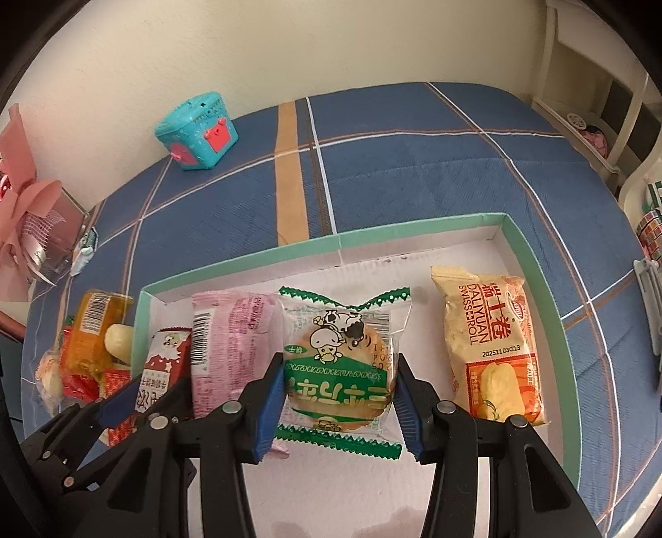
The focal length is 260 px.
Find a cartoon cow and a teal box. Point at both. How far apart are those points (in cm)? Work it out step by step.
Cartoon cow: at (325, 339), depth ≈ 10.6 cm
Teal box: at (198, 133), depth ≈ 22.4 cm
Difference across the image ≈ 25.7 cm
Depth difference = 22.4 - 10.6 = 11.8 cm
Total distance = √(difference across the image² + depth difference²) = √(25.7² + 11.8²) = 28.3 cm
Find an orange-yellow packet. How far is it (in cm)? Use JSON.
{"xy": [490, 342], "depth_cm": 11.5}
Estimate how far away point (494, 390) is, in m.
0.101
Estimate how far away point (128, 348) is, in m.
0.162
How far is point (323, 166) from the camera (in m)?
0.225
